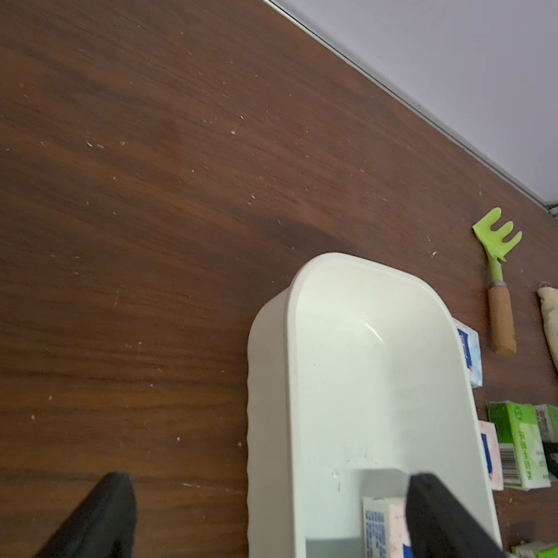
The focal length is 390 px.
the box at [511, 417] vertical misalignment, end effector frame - Down: 8 in.
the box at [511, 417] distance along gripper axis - 8 in.
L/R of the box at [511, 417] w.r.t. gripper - Right.
